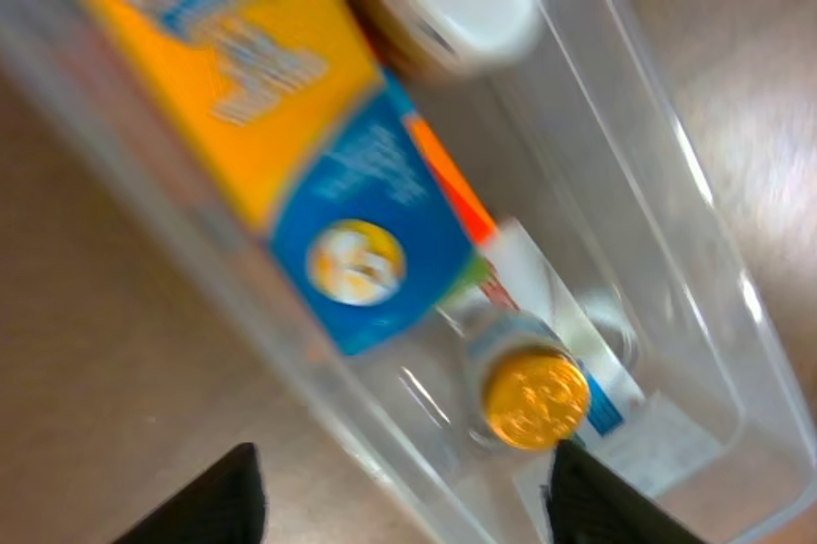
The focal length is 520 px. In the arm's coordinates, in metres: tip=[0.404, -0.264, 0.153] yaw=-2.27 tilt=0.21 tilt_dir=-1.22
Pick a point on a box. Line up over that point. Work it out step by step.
Box: pixel (283, 110)
Spot straight below the gripper: (384, 328)
Offset right in the image ≈ -0.028 m
Offset up in the image ≈ 0.066 m
Image right, in the arm's axes = (cos(yaw), sin(yaw)) = (cos(-2.27), sin(-2.27)) = (-0.644, -0.765)
Image up, in the arm's axes = (-sin(yaw), cos(yaw)) = (0.765, -0.644)
Move = offset right · image right + offset up · image up = -0.028 · (-0.644, -0.765) + 0.066 · (0.765, -0.644) = (0.069, -0.021) m
New position = tip + move = (0.404, -0.264) + (0.069, -0.021) = (0.473, -0.285) m
Length of the move = √(0.069² + (-0.021)²) = 0.072 m
Lined up already (within 0.02 m)? 0.072 ≥ 0.02, so no
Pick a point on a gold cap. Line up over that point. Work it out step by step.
Gold cap: pixel (532, 395)
Spot straight below the gripper: (384, 328)
Offset right in the image ≈ 0.055 m
Offset up in the image ≈ -0.032 m
Image right, in the arm's axes = (cos(yaw), sin(yaw)) = (cos(-2.27), sin(-2.27)) = (-0.644, -0.765)
Image up, in the arm's axes = (-sin(yaw), cos(yaw)) = (0.765, -0.644)
Move = offset right · image right + offset up · image up = 0.055 · (-0.644, -0.765) + (-0.032) · (0.765, -0.644) = (-0.060, -0.021) m
New position = tip + move = (0.404, -0.264) + (-0.060, -0.021) = (0.344, -0.285) m
Length of the move = √((-0.060)² + (-0.021)²) = 0.064 m
Lined up already (within 0.02 m)? 0.064 ≥ 0.02, so no
